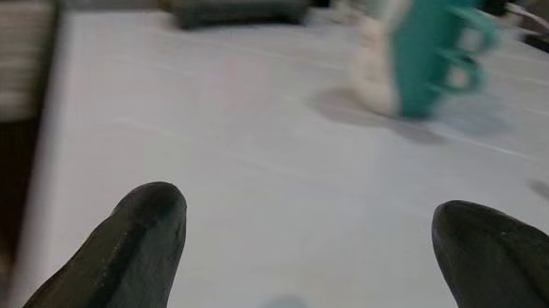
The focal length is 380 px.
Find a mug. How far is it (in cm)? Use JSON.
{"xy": [417, 17], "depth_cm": 25.0}
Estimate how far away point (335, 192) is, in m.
0.216
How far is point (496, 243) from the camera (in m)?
0.074
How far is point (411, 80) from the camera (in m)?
0.273
